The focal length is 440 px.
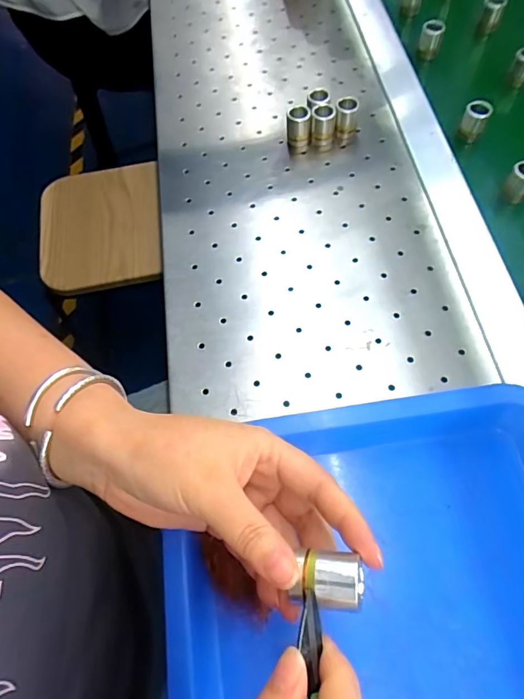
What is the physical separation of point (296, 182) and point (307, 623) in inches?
14.31

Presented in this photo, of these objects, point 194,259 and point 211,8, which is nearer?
point 194,259

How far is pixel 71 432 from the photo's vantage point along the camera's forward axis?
0.742 ft

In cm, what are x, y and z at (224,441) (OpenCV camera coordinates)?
(-1.9, 4.5, 21.8)

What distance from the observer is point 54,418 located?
0.766 ft

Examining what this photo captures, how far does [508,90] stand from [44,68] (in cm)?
167.0

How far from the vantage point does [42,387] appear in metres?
0.241

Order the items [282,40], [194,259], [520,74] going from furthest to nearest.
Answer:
[282,40]
[520,74]
[194,259]

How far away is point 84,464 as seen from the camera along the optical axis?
225 mm

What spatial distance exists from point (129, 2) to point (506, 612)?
0.963 metres

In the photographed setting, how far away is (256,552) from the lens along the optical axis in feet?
0.624

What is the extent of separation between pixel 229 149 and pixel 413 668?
0.445 m

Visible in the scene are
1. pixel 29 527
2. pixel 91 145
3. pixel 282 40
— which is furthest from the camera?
pixel 91 145

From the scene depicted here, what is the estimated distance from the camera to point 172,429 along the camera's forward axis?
216mm

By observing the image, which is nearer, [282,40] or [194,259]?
[194,259]

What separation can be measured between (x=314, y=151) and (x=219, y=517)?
1.236ft

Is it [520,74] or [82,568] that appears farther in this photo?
[520,74]

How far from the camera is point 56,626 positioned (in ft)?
0.719

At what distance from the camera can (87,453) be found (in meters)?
0.220

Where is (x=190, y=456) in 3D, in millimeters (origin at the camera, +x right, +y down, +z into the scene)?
(-33, 50, 206)

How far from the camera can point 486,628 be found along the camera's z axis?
10.17 inches

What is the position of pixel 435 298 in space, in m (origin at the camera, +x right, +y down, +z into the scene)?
(0.140, -0.041, 0.358)

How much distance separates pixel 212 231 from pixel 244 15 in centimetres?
29.8
